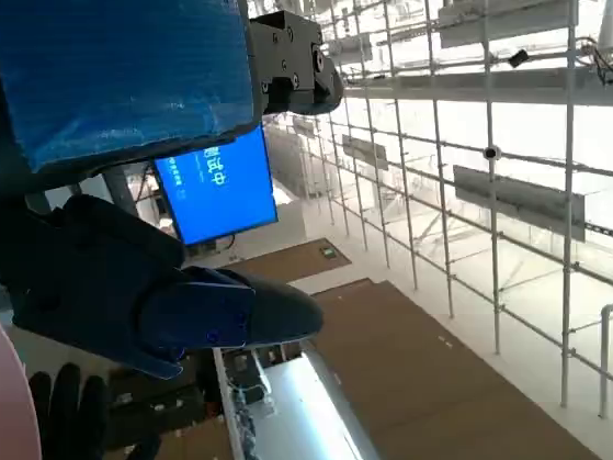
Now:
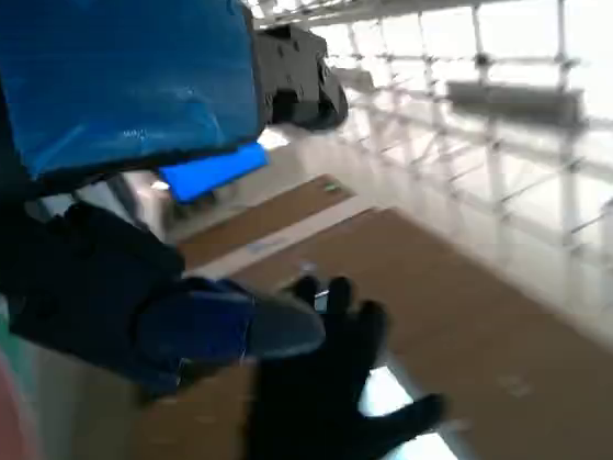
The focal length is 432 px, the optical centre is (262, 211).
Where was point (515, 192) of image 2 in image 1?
[510, 285]
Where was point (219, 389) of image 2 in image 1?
[186, 444]
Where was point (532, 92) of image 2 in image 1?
[536, 190]
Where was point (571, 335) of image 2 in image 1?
[558, 443]
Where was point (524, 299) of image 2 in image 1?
[512, 396]
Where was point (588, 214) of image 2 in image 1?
[582, 318]
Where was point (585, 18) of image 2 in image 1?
[591, 129]
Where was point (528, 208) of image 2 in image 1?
[521, 302]
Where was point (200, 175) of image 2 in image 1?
[209, 220]
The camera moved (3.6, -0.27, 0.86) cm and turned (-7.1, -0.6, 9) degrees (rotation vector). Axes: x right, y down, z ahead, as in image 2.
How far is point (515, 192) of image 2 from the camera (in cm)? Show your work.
In image 1: (510, 285)
Lens distortion: small
Corrected for the turn = (510, 285) rotated by (7.1, 0.6, -9) degrees = (518, 191)
Shift in x = 518 - 515 = 3 px, too small to triangulate
Depth: about 303.9 cm
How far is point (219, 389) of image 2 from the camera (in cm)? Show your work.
In image 1: (186, 444)
Lens distortion: small
Corrected for the turn = (186, 444) rotated by (7.1, 0.6, -9) degrees = (226, 387)
Shift in x = 226 - 219 = 7 px, too small to triangulate
Depth: about 241.1 cm
